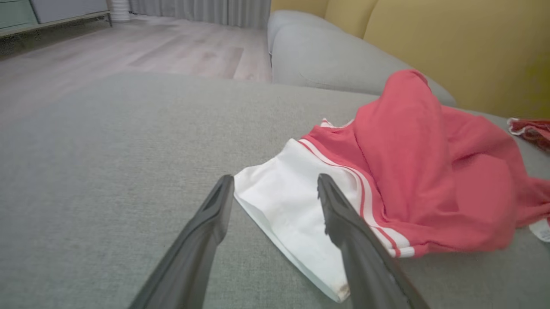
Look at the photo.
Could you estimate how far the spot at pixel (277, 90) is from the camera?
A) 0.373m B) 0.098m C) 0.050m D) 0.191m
A
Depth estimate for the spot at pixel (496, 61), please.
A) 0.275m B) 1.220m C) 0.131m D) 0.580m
D
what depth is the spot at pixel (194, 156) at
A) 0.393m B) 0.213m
B
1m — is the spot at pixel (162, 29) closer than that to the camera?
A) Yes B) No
B
